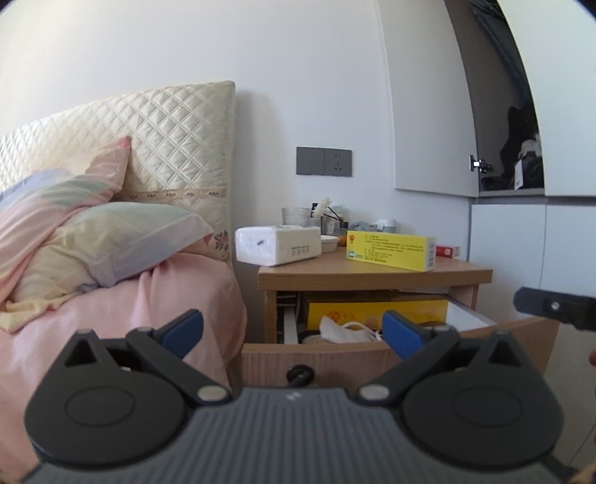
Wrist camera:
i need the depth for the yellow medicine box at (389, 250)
approx. 435 mm
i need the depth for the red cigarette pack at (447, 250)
approx. 541 mm
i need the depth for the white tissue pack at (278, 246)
approx. 418 mm
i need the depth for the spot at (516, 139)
approx. 765 mm
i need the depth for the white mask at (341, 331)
approx. 395 mm
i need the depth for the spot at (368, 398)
approx. 57 mm
